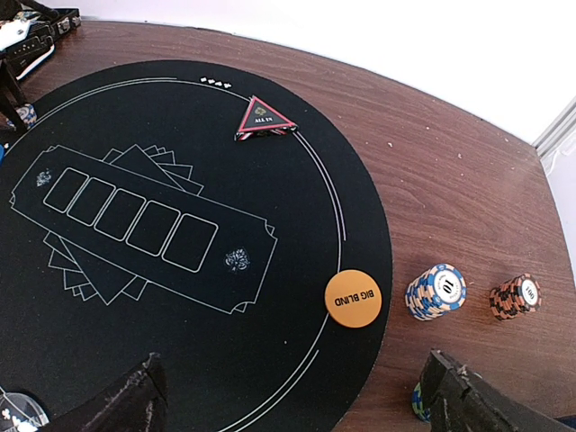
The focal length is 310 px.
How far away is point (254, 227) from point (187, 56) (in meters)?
0.28

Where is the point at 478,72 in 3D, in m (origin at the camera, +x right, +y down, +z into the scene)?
(0.304, -0.231, 0.399)

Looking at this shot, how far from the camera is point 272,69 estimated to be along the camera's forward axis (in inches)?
15.12

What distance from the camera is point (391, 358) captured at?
220mm

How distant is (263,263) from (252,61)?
293mm

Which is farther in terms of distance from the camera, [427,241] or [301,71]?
[301,71]

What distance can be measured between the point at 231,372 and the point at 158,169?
19.0cm

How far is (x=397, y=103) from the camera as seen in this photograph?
0.40 metres

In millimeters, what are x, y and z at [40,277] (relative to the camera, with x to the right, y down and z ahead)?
(-213, 54, 192)

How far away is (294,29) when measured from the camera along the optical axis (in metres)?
0.42

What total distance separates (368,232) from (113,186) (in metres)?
0.24

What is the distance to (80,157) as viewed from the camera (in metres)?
0.26

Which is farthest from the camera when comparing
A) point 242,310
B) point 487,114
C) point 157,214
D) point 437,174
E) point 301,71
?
point 487,114

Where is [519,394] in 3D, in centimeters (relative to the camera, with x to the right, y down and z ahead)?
(23.2, 18.5, 21.3)

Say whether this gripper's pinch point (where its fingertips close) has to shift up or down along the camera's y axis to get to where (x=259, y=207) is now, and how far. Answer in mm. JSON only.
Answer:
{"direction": "up", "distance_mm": 60}

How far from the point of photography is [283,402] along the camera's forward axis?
0.618 ft

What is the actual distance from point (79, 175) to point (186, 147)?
0.11 metres

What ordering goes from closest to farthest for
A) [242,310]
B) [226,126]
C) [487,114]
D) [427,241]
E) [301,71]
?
[242,310] < [427,241] < [226,126] < [301,71] < [487,114]

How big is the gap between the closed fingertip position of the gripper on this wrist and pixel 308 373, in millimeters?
128

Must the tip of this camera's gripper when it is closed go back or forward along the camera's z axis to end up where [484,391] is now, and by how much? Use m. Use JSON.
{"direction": "back", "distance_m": 0.031}

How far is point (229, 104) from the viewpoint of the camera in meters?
0.33

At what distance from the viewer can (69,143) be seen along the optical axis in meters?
0.26

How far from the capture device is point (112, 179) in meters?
0.25

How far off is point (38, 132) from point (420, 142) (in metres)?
0.47

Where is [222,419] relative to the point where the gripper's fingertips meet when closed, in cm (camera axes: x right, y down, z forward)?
(-5.0, 8.8, 8.3)

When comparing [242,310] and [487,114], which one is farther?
[487,114]

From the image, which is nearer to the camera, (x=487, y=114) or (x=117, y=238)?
(x=117, y=238)
